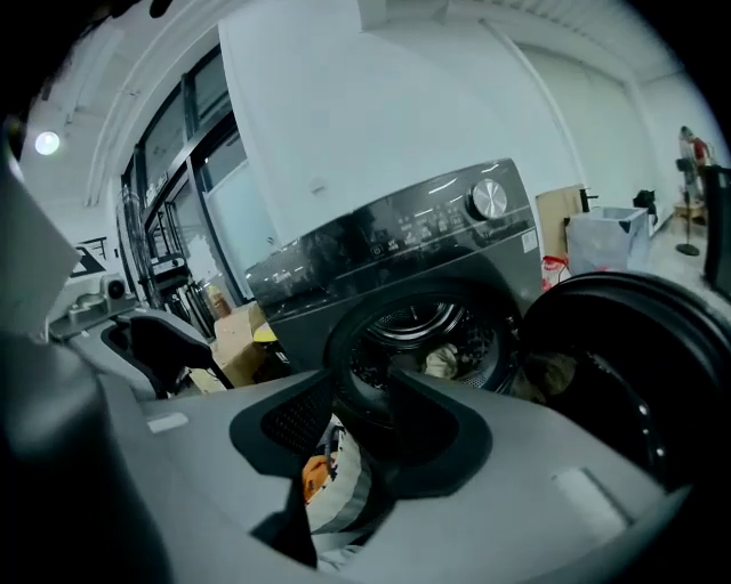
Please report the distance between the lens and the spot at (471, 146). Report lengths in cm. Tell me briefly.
The spot at (471, 146) sits about 73.5 cm away.
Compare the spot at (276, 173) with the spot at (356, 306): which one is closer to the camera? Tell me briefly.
The spot at (356, 306) is in front.
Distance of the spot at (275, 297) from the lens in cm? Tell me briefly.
I'd estimate 33.1 cm.
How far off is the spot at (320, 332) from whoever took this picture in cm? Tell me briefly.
That's 33.7 cm.
